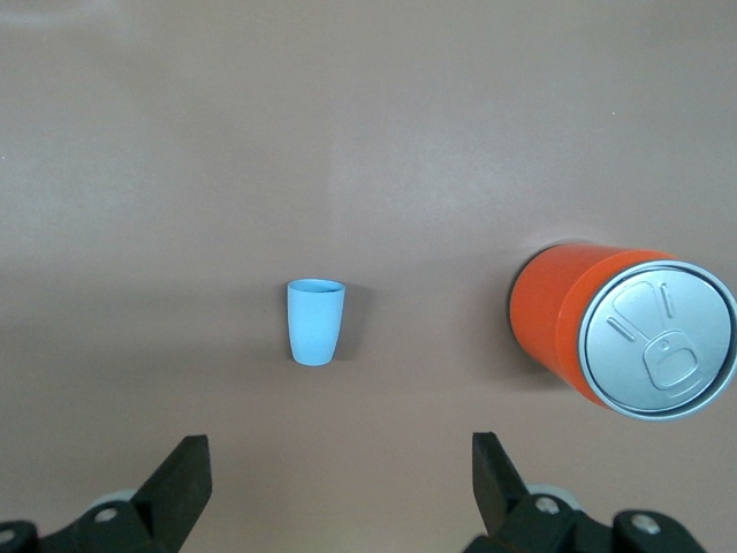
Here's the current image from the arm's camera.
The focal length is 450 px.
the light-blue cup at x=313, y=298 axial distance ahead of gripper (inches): 16
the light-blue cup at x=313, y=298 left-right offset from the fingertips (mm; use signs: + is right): -59
